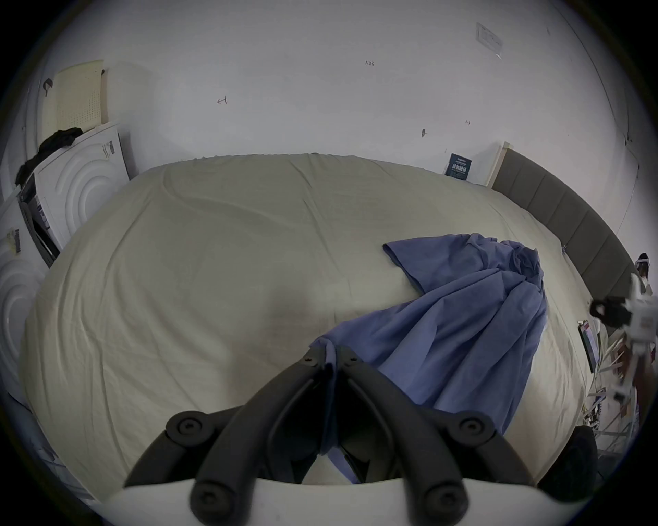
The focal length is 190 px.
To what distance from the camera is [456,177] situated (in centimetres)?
95.8

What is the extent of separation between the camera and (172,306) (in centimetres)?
19.6

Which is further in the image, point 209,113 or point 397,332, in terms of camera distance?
point 209,113

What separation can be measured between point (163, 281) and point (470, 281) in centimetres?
46.3

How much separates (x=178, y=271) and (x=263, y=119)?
806mm

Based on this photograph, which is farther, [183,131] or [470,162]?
[470,162]

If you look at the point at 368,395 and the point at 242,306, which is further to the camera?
the point at 242,306

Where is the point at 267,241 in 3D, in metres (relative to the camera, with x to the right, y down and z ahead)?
(-0.098, -0.035, 0.299)

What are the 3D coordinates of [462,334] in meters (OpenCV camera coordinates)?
(0.164, 0.087, 0.193)

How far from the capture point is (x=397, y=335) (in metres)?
0.193

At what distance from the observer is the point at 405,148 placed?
84.3 cm

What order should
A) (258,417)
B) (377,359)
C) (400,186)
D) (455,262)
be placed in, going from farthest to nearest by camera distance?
(400,186)
(455,262)
(377,359)
(258,417)

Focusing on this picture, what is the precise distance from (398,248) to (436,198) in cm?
37.4

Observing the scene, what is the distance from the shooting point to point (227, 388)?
149mm

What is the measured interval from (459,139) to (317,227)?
1085 millimetres

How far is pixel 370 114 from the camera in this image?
2.348 feet

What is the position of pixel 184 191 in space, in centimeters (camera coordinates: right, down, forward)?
(-39.4, -19.6, 41.4)

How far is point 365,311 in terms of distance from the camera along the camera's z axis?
0.230 meters

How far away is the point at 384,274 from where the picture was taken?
0.277 metres

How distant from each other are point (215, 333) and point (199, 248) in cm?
15.7

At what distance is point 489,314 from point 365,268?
0.199m

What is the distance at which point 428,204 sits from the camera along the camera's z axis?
49.0 centimetres

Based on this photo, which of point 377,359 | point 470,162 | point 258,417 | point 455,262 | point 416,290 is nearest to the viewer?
point 258,417
